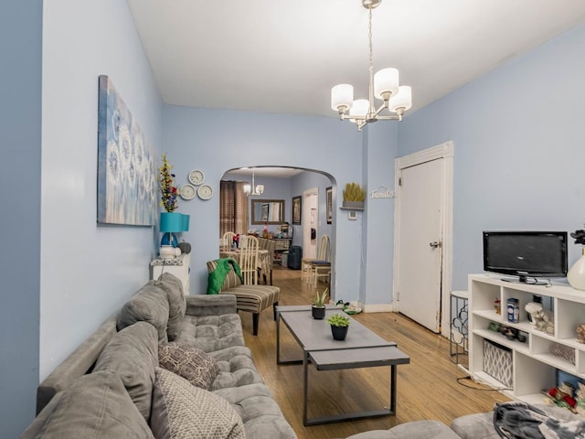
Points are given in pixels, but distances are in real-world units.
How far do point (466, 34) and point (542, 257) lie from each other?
1832 millimetres

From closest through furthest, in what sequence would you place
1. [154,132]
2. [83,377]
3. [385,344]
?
[83,377] < [385,344] < [154,132]

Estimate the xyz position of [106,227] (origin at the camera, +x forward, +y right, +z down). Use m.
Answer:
(1.83, -1.01, 0.04)

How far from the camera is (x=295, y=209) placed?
32.0 ft

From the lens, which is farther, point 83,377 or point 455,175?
point 455,175

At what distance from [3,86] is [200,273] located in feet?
12.3

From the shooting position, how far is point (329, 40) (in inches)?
112

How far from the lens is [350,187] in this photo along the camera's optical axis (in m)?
4.97

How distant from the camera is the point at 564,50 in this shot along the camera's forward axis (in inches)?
104

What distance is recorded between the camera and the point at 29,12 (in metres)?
1.07

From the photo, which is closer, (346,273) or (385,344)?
(385,344)

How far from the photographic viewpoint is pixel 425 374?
116 inches

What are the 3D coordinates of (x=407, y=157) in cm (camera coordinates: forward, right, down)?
(471, 160, -86)

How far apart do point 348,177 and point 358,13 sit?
2.82 meters

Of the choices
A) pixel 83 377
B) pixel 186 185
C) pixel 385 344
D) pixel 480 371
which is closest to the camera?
pixel 83 377

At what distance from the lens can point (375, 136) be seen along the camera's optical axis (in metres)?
4.95

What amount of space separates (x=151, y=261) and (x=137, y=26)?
210 cm

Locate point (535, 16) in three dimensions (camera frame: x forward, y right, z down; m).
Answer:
(2.46, 1.76, -1.47)

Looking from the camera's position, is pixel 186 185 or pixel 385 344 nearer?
pixel 385 344

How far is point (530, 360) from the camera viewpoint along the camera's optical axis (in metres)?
2.61

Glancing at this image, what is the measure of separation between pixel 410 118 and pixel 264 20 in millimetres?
2816

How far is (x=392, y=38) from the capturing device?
2797 mm

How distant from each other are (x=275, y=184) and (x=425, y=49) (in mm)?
7459
